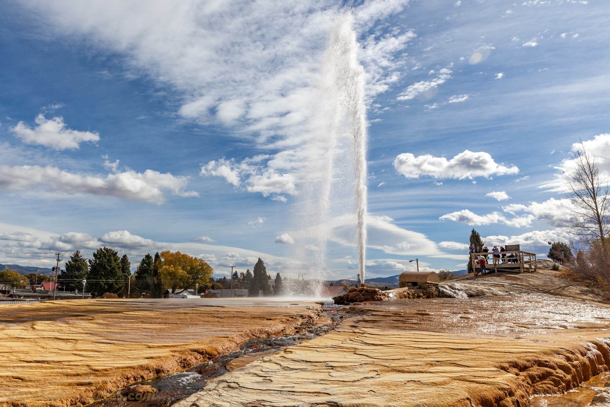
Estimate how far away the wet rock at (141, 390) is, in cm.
349.6
